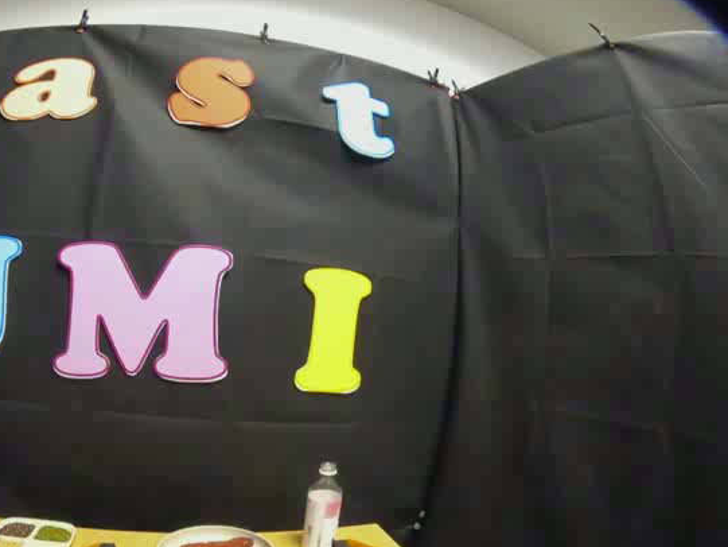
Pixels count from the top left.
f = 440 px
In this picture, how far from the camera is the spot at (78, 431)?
Roughly 65.5 centimeters.
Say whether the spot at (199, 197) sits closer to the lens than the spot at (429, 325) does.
Yes.
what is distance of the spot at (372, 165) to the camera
Looks like 111.4 centimeters.
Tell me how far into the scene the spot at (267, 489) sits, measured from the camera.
I'd estimate 81.3 centimeters.
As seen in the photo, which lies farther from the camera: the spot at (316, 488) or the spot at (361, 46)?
the spot at (361, 46)
